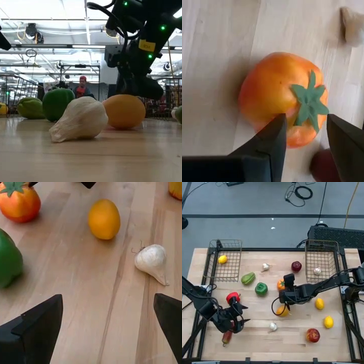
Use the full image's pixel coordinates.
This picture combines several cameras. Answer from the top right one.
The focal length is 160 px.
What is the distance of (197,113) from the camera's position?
0.132m

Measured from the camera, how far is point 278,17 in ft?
0.550

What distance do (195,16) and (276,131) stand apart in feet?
0.335

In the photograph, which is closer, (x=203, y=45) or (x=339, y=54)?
(x=203, y=45)

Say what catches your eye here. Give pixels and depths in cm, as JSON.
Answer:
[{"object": "orange-red tomato", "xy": [275, 96], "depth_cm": 10.9}, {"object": "green calyx", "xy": [309, 103], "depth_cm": 12.1}]

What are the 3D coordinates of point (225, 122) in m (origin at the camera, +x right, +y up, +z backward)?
(-0.041, -0.027, -0.147)

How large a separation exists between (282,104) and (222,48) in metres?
0.070

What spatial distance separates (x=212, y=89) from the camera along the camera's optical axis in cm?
13.7

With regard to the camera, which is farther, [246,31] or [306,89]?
[246,31]

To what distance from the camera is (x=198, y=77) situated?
5.11 inches

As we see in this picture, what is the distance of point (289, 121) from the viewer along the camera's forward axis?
0.111 m

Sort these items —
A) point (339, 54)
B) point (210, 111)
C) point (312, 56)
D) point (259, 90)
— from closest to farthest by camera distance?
1. point (259, 90)
2. point (210, 111)
3. point (312, 56)
4. point (339, 54)

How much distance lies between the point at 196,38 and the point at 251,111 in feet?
0.218

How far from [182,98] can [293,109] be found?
0.080m

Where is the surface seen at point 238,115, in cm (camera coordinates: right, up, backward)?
(-3.1, -2.2, -15.4)

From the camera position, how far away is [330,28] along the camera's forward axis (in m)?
0.227

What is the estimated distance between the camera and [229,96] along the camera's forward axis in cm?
14.6

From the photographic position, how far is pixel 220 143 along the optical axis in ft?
0.480
